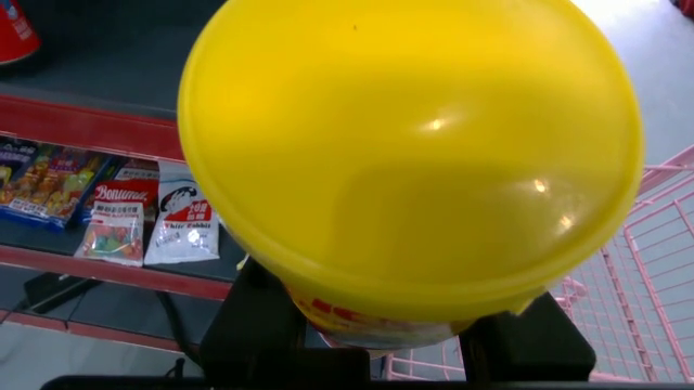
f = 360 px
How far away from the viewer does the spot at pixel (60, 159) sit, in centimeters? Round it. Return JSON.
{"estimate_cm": 76}
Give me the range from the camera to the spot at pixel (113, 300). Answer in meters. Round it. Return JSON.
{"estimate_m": 1.04}
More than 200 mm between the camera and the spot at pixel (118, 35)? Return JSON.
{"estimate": true}
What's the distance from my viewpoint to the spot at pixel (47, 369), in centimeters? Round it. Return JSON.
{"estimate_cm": 101}
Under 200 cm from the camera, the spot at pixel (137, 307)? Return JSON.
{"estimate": true}
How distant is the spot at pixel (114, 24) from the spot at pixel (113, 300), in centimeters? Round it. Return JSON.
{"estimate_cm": 91}
